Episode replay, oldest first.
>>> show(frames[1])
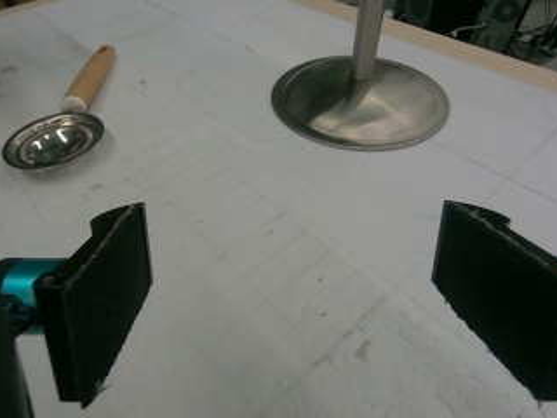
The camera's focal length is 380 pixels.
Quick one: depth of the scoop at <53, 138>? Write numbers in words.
Twenty-eight centimetres.
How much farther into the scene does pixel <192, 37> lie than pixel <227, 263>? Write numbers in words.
Twenty-one centimetres.
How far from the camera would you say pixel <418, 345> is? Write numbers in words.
Eighteen centimetres.
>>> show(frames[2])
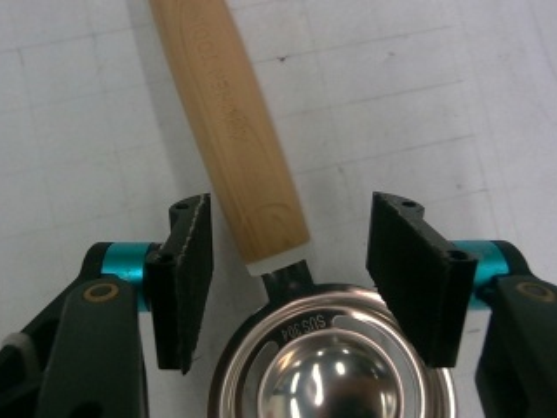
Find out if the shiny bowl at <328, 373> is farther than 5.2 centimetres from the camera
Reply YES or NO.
YES.
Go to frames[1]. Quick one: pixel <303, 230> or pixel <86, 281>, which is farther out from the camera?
Pixel <303, 230>.
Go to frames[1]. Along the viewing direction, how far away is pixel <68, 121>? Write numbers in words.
Twenty-nine centimetres.
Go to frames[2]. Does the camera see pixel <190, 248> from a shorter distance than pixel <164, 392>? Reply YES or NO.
YES.
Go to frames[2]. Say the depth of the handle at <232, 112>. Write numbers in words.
Ten centimetres.
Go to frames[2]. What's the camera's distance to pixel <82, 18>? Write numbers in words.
Twelve centimetres.
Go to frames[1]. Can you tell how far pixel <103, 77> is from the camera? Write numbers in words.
Thirty-five centimetres.
